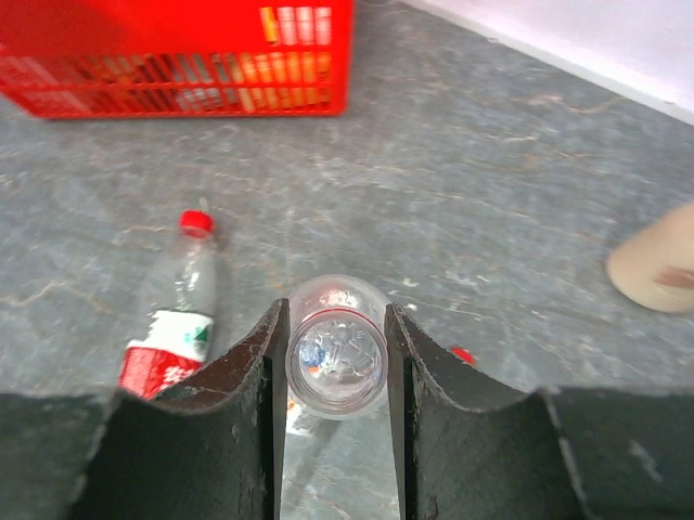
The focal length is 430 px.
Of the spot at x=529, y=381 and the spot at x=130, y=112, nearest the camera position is the spot at x=529, y=381.
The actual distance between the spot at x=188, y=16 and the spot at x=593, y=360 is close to 0.465 m.
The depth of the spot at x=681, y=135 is 0.465 m.
